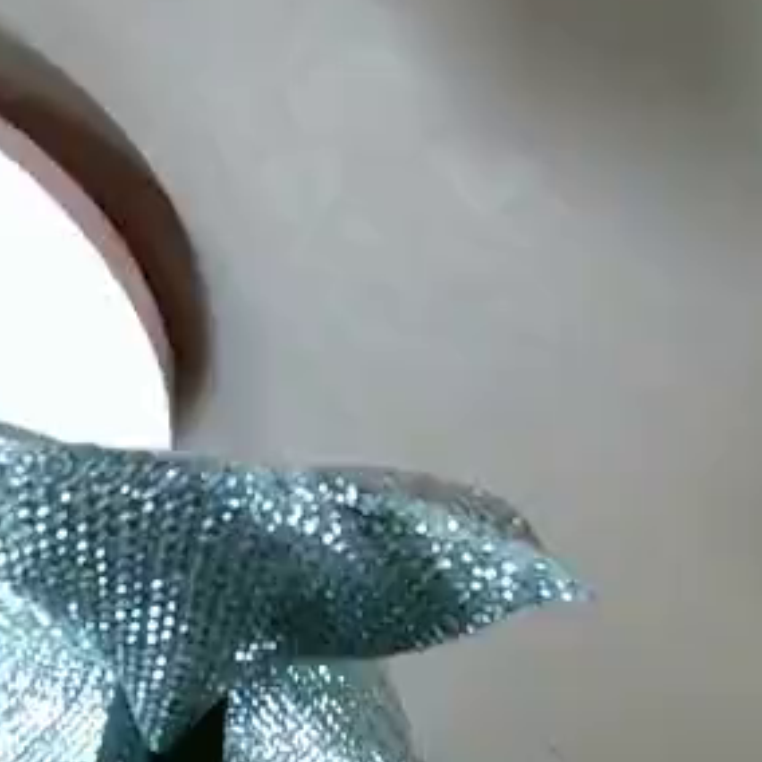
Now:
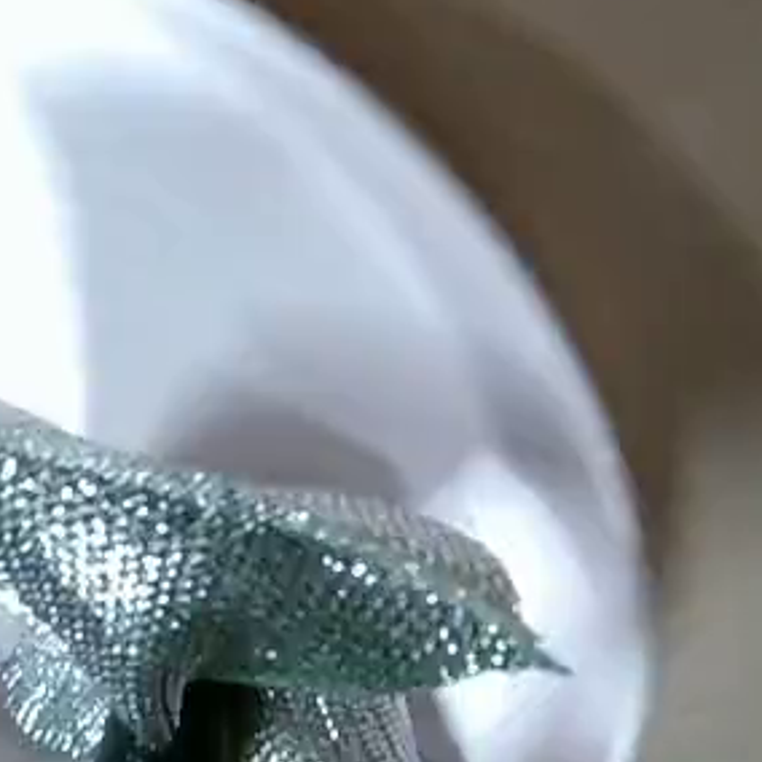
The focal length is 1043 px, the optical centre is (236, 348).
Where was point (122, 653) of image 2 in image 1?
moved
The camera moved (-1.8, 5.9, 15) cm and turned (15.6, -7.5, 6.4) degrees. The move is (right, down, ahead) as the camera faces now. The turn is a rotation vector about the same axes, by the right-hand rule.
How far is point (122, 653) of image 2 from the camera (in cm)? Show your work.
Match in image 1: it moved, so can't triangulate
Depth ≈ 13.1 cm
